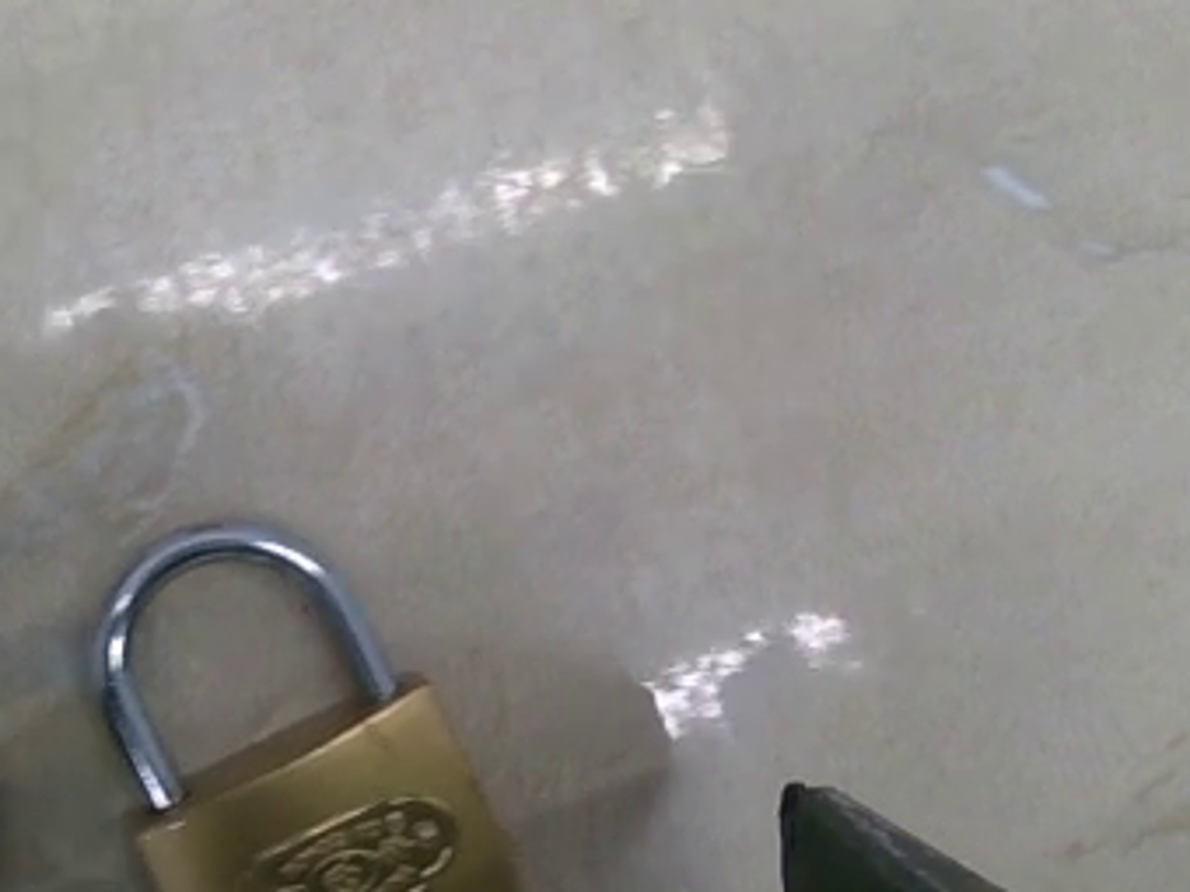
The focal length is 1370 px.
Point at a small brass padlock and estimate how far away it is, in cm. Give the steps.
Location: (334, 872)
Opposite edges: (142, 843), (430, 691)
Size in pixels = √((430 − 142)² + (843 − 691)²) = 326 px
True size ≈ 3.6 cm
Distance from the camera = focal length × true size / size in pixels = 1370 × 3.6 / 326 = 15.1 cm
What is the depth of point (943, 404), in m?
0.172
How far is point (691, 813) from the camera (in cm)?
17.2
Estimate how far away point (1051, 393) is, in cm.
17.6
